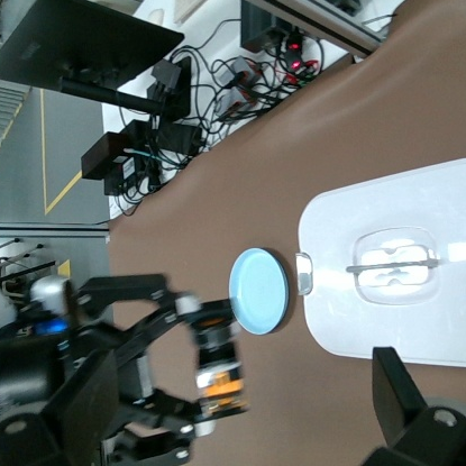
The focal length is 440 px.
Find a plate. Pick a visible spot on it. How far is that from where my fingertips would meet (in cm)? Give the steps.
Where the fingertips would meet: pixel (244, 356), depth ≈ 16.4 cm
Plate: pixel (259, 281), depth ≈ 93.5 cm
Ahead = object depth - fingertip depth = 93.5 - 16.4 = 77.1 cm
Right of the fingertips ≈ -1.8 cm
Down from the fingertips ≈ 11.9 cm
Distance = sqrt(ahead^2 + right^2 + down^2) = sqrt(77.1^2 + (-1.8)^2 + 11.9^2) = 78.0 cm
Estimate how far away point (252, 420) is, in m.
0.939
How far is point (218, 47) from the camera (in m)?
1.156
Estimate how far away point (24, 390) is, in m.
0.239
